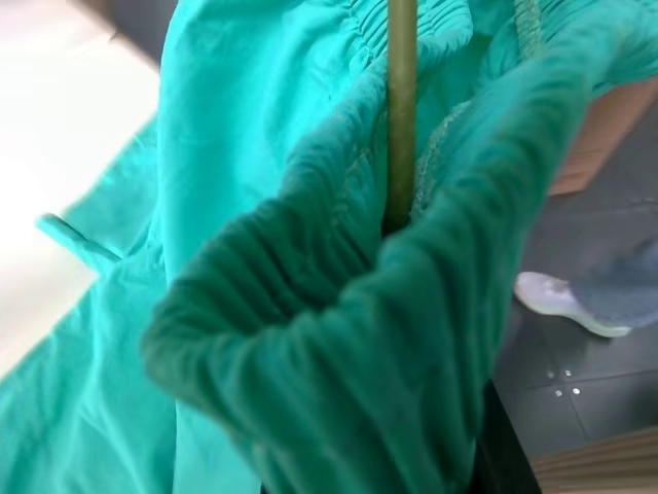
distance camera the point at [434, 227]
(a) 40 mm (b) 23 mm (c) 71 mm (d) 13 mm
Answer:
c
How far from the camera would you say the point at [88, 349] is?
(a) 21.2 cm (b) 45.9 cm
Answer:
a
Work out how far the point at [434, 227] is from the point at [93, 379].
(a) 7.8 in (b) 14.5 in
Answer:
a
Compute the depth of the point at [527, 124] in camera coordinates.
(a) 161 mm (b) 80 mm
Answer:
b
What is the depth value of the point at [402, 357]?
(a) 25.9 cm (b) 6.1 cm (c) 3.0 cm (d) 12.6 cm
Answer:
b
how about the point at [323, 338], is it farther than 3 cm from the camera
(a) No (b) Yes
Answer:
b
